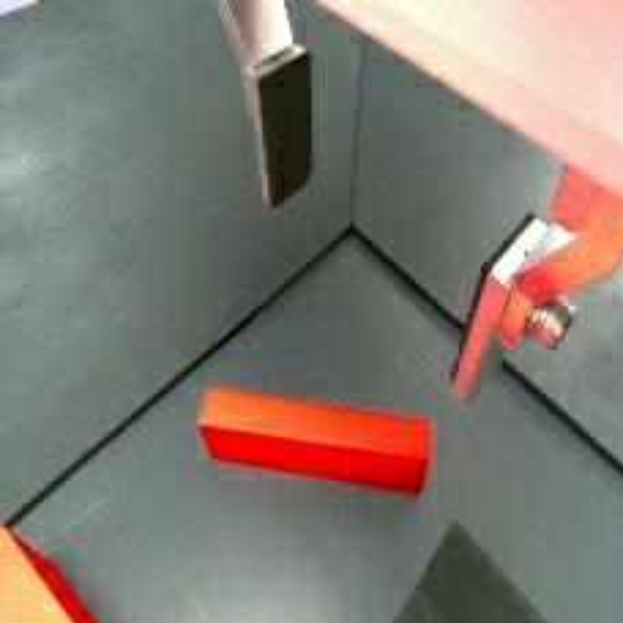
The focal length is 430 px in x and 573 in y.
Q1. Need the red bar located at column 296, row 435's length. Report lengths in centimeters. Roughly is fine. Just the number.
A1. 15

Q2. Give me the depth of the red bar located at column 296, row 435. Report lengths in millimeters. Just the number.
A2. 272

